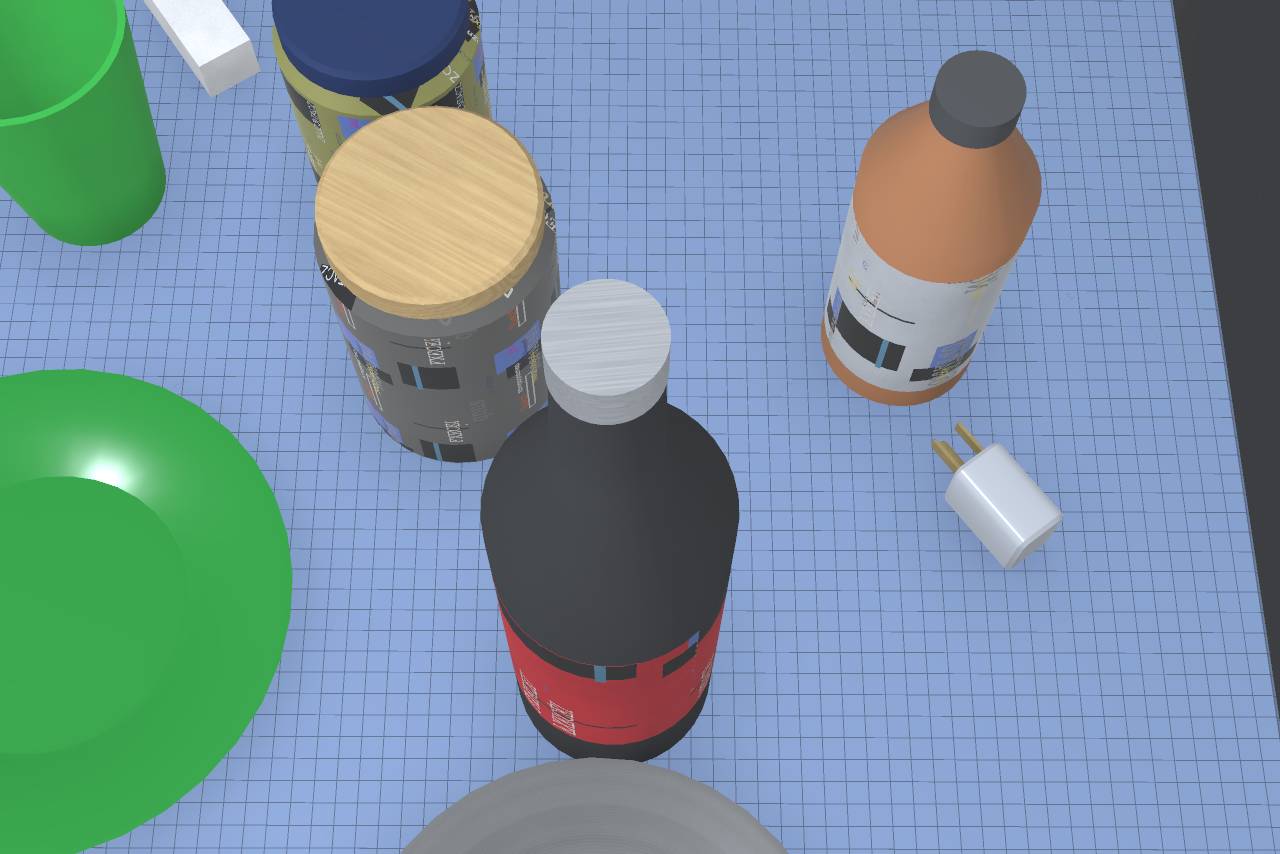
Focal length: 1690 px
Question: How far is point (869, 164) from where the picture was taken?
Answer: about 600 millimeters

Question: What's the depth of point (28, 101) in this frame?
Answer: about 727 millimeters

Question: So how far away from us is the jar @ (440, 276) in this picture?
Answer: about 571 millimeters

